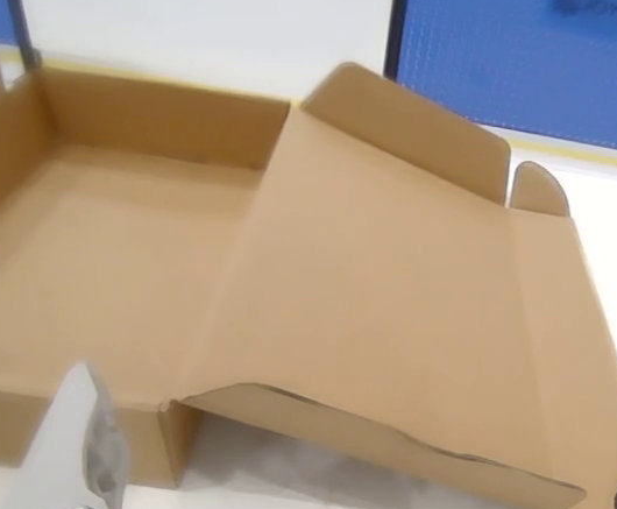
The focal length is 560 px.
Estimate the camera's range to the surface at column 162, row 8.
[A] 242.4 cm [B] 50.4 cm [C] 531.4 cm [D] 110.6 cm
[A] 242.4 cm
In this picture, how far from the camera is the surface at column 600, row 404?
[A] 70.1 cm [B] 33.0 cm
[B] 33.0 cm
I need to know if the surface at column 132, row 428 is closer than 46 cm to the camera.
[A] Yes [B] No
[A] Yes
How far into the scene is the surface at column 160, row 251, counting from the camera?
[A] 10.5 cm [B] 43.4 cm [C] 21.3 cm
[B] 43.4 cm
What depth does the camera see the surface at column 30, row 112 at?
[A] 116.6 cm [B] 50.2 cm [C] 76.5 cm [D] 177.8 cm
[B] 50.2 cm
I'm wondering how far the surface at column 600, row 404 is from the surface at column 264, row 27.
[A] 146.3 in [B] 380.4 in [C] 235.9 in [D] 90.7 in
[D] 90.7 in
